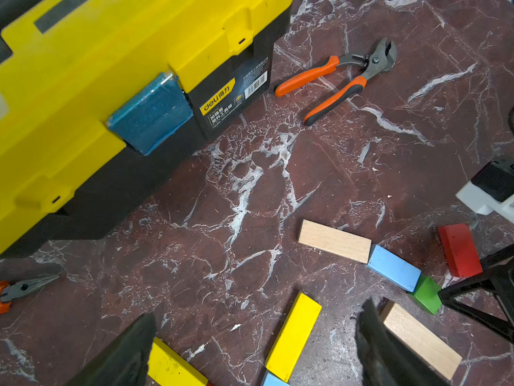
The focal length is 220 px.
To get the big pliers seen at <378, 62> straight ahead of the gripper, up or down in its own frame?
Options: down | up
up
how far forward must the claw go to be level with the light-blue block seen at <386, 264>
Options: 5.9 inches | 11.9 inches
5.9 inches
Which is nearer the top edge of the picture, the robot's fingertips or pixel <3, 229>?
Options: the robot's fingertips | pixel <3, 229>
pixel <3, 229>
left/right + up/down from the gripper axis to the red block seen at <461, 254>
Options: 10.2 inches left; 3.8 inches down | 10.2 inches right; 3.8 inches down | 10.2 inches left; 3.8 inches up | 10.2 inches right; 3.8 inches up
10.2 inches right; 3.8 inches down
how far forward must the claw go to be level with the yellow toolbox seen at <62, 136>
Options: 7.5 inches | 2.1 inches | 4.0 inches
4.0 inches
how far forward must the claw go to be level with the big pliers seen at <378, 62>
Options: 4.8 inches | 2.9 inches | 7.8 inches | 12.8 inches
12.8 inches
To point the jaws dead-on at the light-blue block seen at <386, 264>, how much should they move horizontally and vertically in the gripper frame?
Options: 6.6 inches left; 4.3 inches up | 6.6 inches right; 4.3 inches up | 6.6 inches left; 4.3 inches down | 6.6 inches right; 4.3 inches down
6.6 inches right; 4.3 inches down
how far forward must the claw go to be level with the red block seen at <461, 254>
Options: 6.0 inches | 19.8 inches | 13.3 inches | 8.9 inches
6.0 inches
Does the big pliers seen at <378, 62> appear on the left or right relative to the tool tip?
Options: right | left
right
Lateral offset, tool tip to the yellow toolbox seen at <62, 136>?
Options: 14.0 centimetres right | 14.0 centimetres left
14.0 centimetres left
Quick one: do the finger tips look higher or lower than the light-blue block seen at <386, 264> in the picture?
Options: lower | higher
lower
